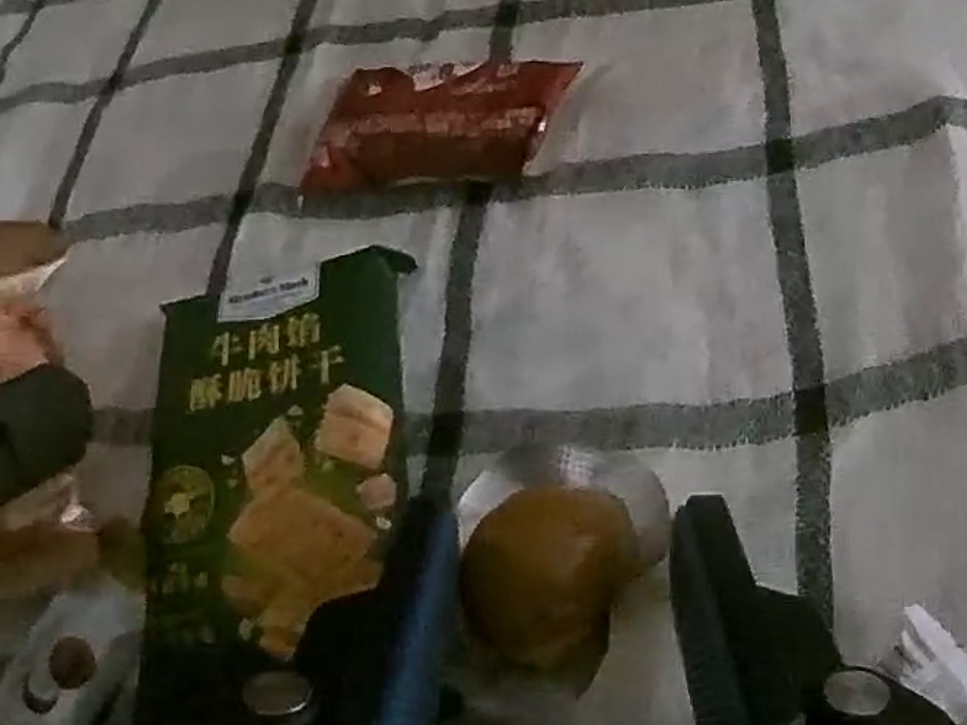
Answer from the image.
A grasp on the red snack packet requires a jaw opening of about 2.3 centimeters.
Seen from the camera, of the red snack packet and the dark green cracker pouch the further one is the red snack packet.
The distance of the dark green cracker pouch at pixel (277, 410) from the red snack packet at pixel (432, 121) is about 6.2 centimeters.
